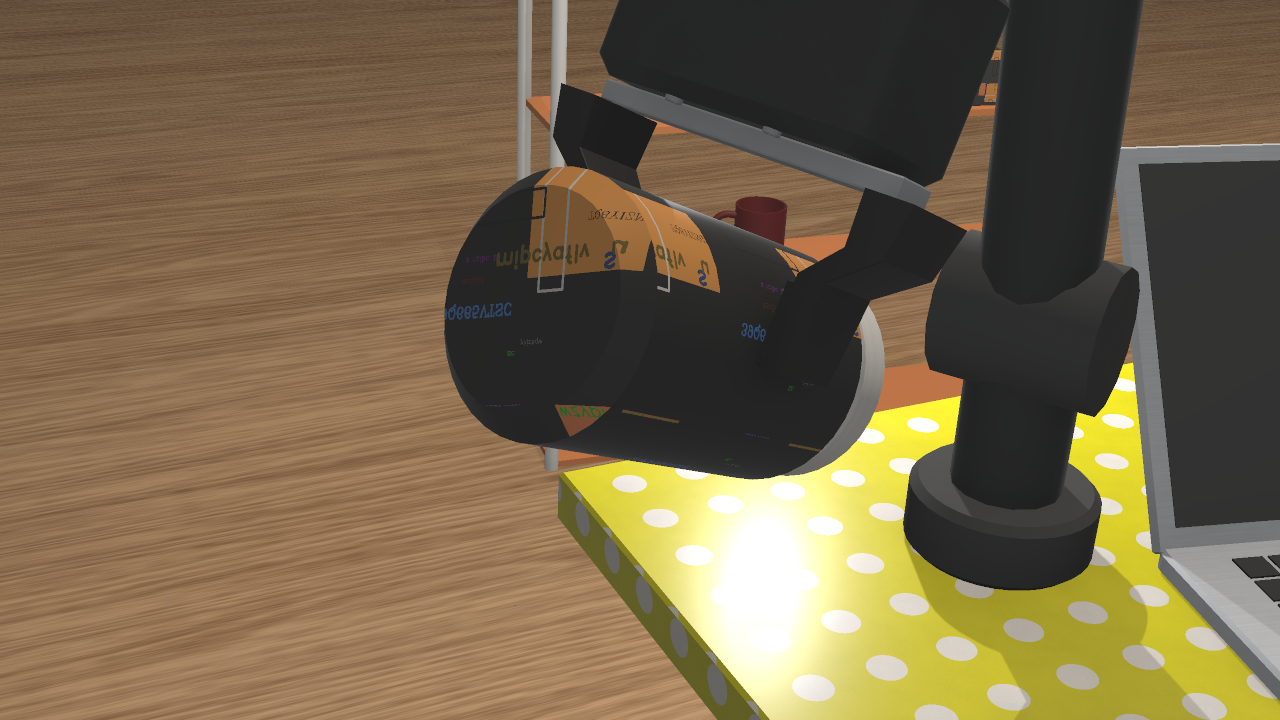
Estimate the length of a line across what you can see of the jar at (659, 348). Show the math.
Actual size ~ 6.5 cm
Edge pixels: (617, 458), (711, 217)
Size in the image = sqrt((711 - 617)**2 + (458 - 217)**2) = 259 px
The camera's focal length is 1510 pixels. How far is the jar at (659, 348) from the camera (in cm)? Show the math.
Distance = focal length * actual size / size in the image = 1510 * 6.5 / 259 = 37.9 cm
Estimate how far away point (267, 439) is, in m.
2.089
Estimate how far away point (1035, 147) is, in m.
0.632
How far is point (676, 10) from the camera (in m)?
0.396
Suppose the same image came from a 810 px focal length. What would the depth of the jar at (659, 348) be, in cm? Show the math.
Distance = focal length * actual size / size in the image = 810 * 6.5 / 259 = 20.3 cm
